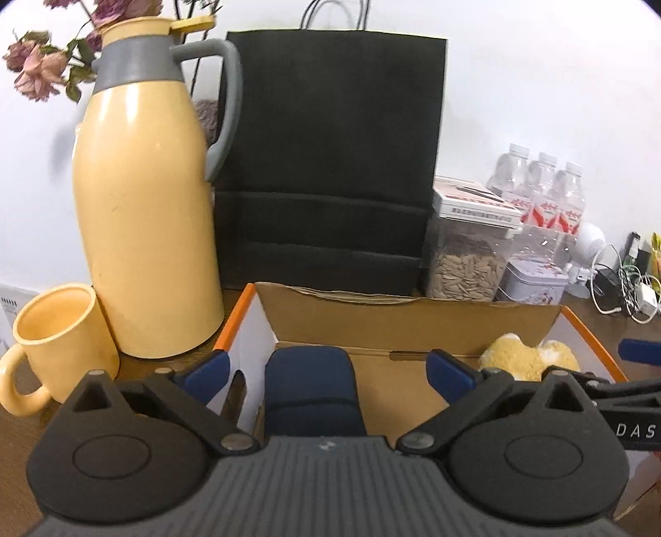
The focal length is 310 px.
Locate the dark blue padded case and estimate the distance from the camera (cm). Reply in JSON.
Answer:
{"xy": [310, 384], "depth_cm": 22.0}

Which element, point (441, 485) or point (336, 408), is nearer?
point (441, 485)

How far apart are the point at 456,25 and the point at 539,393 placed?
0.486 metres

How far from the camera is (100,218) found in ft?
0.639

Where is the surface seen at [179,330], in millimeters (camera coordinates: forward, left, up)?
(261, 140, -51)

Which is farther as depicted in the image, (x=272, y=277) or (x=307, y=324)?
(x=272, y=277)

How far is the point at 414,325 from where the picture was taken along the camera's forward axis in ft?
0.910

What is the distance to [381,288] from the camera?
38.0 centimetres

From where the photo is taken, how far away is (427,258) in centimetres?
38.7

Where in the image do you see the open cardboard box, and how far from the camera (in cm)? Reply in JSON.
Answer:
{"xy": [413, 318], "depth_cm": 27.3}

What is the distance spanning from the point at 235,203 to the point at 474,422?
13.32 inches

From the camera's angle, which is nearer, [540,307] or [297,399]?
[297,399]

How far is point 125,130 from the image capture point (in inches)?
7.00

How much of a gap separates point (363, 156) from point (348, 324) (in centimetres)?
18.0

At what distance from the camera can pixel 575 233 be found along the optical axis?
0.400m

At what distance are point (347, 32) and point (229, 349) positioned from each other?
1.088 ft

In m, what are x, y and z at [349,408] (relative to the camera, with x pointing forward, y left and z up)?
(0.203, -0.015, -0.094)

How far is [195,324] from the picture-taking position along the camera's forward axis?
0.275 metres

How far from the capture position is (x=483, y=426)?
0.060 metres
